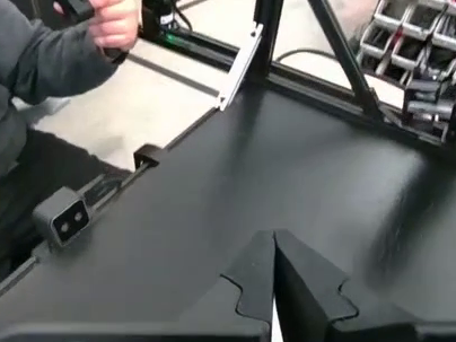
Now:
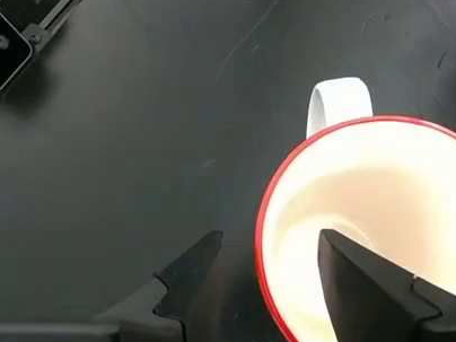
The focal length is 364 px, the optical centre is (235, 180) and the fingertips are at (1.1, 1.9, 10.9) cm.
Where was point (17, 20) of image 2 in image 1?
[87, 206]
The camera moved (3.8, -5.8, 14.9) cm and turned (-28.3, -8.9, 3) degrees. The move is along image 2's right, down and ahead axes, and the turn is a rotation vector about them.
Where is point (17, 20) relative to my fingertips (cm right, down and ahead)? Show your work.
In image 1: (87, 206)
Lens distortion: small
Without the rotation = (87, 206) rotated by (28.3, 8.9, -3) degrees = (138, 27)
Disparity in x = 138 - 17 = 121 px
Pixels from centre = 138 - 235 = -97 px
Depth = (focal length * move right - pixels from centre * move ahead) / disparity = (364 * 3.8 - (-97) * 14.9) / 121 = (1383.2 - (-1445.3)) / 121 = 2828.5 / 121 = 23.4 cm
Right of the camera: about -14.3 cm
Down from the camera: about -10.4 cm
Offset = (right, down, depth) - fingertips = (-14.3, -10.4, 23.4) - (1.1, 1.9, 10.9) = (-15.4, -12.3, 12.5) cm
Between the fingers? no
